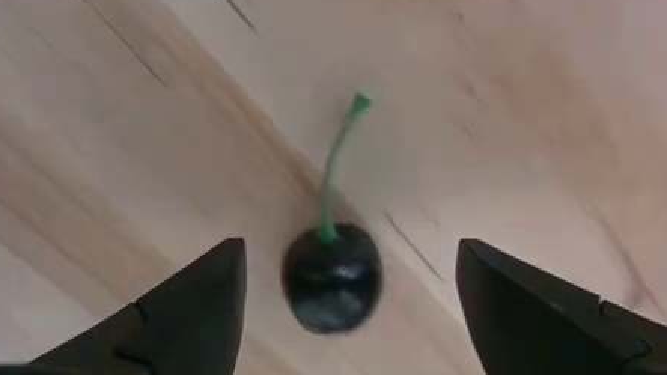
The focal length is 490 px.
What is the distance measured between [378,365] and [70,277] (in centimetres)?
9.0

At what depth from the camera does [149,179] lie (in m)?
0.12

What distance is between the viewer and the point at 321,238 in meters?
0.12

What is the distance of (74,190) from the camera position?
12.3cm

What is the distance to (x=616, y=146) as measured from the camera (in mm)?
123

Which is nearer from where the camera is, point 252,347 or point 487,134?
point 487,134

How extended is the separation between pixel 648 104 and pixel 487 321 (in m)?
0.07

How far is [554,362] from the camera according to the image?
0.07 metres

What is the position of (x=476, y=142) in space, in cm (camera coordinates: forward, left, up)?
(12.1, -3.5, 1.1)

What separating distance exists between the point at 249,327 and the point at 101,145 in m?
0.06

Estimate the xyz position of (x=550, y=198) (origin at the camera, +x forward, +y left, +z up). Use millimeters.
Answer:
(128, -55, -3)

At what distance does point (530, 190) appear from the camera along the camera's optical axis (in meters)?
0.13

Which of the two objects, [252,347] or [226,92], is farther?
[252,347]

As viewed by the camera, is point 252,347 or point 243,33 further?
point 252,347

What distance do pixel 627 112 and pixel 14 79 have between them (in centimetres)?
14.6

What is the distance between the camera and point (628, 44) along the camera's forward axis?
11.4 centimetres

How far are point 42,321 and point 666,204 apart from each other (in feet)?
0.56

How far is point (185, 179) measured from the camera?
0.12 metres

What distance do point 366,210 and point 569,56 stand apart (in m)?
0.06

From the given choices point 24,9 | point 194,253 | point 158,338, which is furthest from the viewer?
point 194,253

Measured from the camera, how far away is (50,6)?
4.20 inches

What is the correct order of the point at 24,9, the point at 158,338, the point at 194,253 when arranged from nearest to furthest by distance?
the point at 158,338, the point at 24,9, the point at 194,253

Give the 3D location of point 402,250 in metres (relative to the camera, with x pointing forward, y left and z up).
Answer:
(0.132, -0.018, -0.017)
